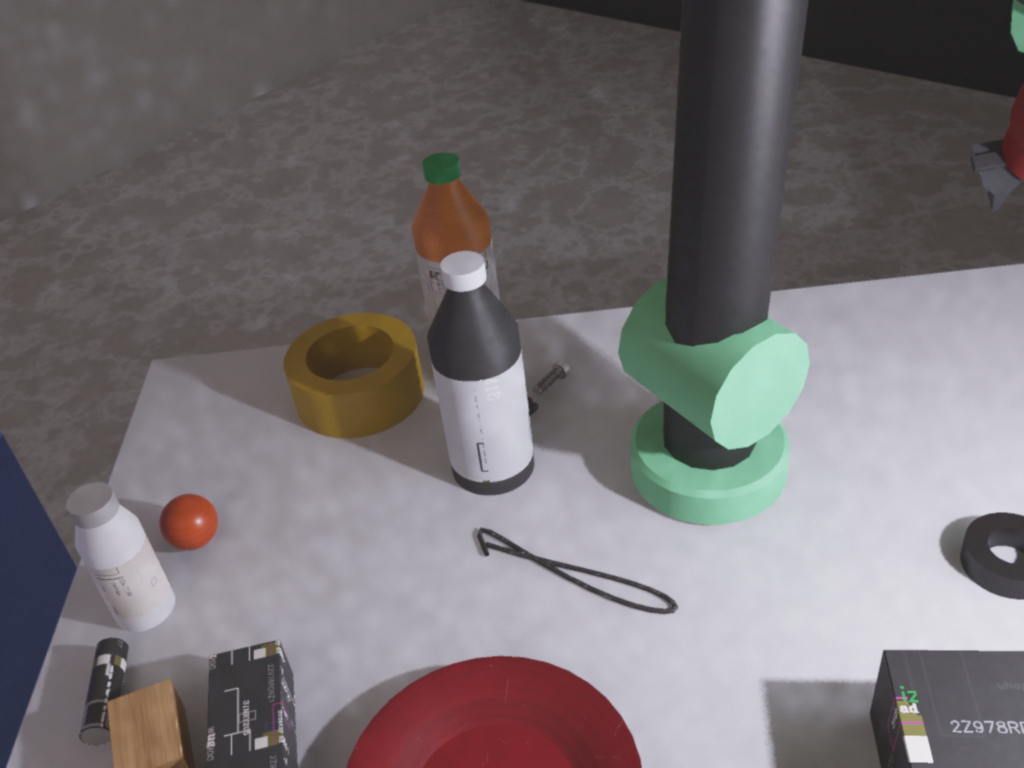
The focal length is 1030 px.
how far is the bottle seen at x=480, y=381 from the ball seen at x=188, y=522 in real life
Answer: roughly 0.242 m
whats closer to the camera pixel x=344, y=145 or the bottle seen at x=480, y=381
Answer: the bottle seen at x=480, y=381
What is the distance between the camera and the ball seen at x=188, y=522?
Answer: roughly 0.760 m
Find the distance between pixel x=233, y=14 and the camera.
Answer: roughly 3.203 m
